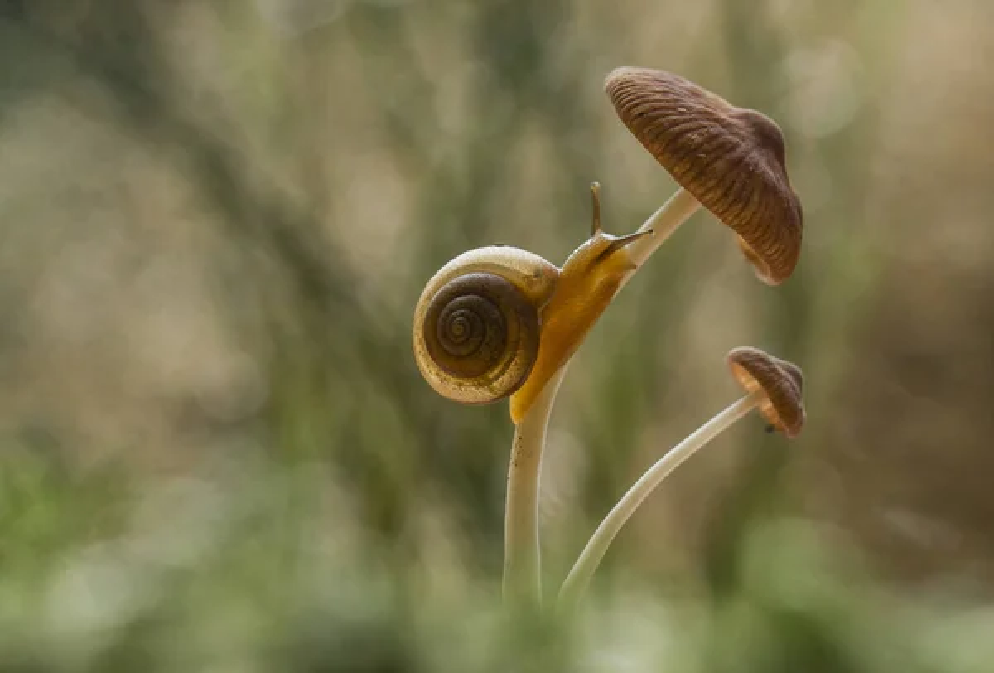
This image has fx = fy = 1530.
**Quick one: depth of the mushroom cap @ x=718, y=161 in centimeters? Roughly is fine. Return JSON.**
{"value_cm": 13}

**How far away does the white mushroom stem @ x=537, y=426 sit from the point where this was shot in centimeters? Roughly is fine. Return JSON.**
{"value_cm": 14}

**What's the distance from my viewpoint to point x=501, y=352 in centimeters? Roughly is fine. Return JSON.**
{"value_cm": 13}

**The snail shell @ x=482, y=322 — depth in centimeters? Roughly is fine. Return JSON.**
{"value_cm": 13}

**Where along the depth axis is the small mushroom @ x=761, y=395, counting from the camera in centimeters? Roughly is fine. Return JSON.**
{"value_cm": 15}

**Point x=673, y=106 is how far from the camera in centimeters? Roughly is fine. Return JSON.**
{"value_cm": 13}

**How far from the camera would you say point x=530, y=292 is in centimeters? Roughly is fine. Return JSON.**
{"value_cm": 13}

